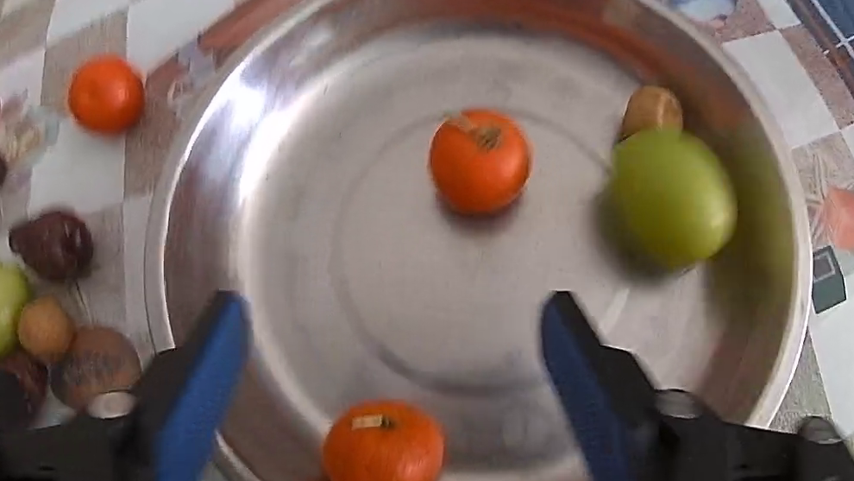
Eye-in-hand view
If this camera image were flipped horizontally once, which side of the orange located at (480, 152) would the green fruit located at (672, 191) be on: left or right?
Left
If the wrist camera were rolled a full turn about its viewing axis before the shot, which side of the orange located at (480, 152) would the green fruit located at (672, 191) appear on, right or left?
Right
